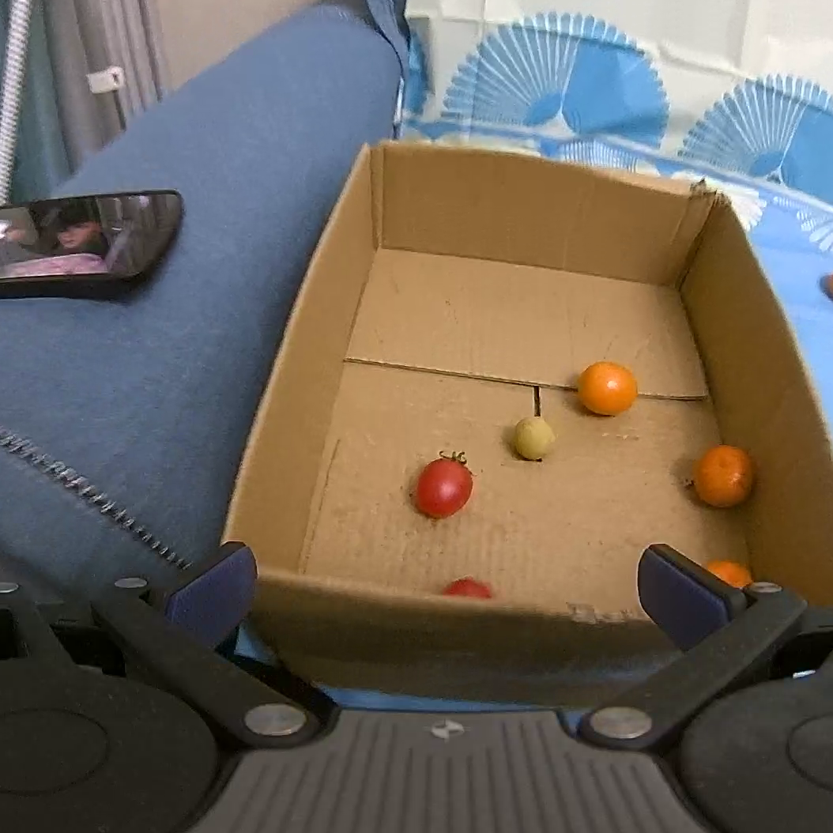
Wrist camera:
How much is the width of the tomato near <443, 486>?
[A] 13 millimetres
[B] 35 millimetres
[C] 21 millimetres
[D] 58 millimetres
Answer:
[B] 35 millimetres
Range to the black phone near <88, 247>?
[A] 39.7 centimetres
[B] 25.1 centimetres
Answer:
[B] 25.1 centimetres
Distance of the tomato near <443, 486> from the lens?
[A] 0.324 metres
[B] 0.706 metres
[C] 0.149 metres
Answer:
[A] 0.324 metres
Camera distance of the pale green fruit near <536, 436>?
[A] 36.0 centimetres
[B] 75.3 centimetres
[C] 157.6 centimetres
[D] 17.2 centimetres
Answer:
[A] 36.0 centimetres
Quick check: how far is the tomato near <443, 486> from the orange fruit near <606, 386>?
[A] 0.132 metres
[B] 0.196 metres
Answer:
[A] 0.132 metres
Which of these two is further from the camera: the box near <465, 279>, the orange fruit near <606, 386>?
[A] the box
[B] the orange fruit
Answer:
[A] the box
